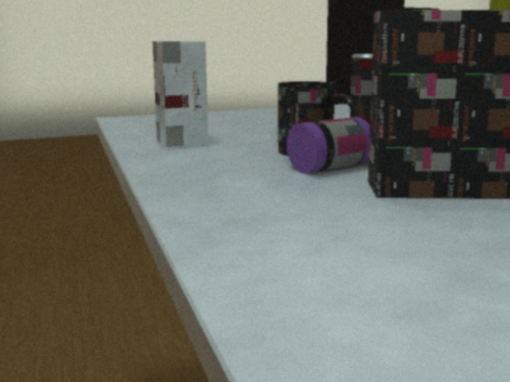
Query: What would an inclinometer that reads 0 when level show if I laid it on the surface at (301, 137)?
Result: ~90°
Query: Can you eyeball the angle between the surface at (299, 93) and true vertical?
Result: ~0°
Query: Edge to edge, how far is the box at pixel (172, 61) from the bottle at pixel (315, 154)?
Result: ~6.9 in
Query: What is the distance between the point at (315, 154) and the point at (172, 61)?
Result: ~10.6 in
